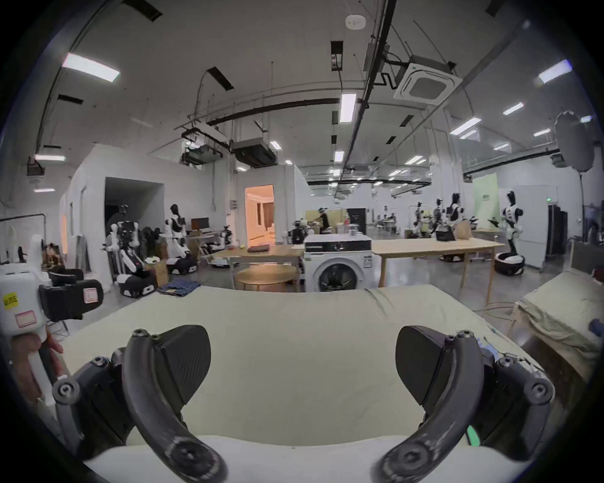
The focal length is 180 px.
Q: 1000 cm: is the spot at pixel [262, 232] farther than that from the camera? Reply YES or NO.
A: NO.
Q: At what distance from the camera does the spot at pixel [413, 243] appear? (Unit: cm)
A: Approximately 172.0 cm.
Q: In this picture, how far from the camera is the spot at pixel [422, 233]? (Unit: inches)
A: Approximately 204.4 in.
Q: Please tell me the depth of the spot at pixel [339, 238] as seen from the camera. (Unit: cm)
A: Approximately 153.4 cm.
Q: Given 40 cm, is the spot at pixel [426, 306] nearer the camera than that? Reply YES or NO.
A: NO.
